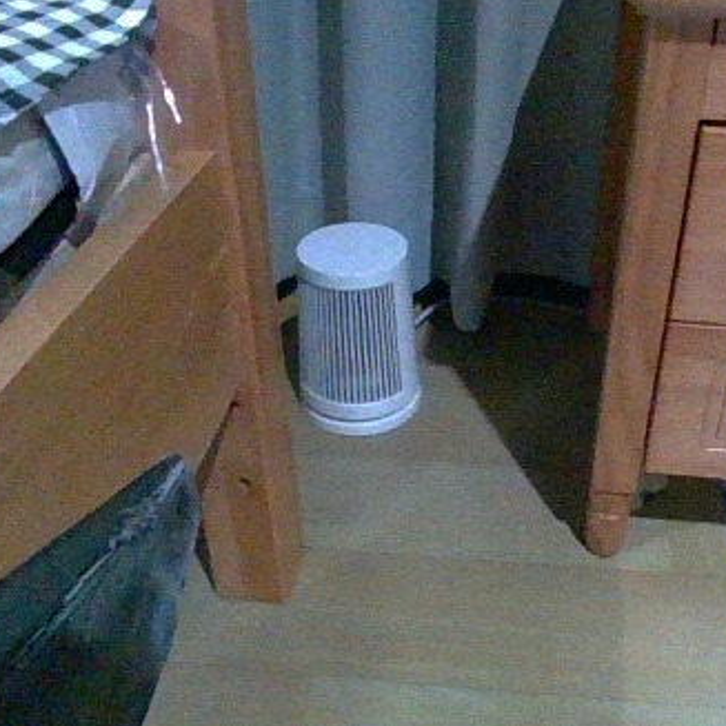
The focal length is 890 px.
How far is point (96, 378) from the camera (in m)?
0.37
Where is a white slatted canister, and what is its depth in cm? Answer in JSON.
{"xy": [351, 265], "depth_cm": 86.0}
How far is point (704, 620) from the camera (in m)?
0.73
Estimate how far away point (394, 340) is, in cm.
89.5
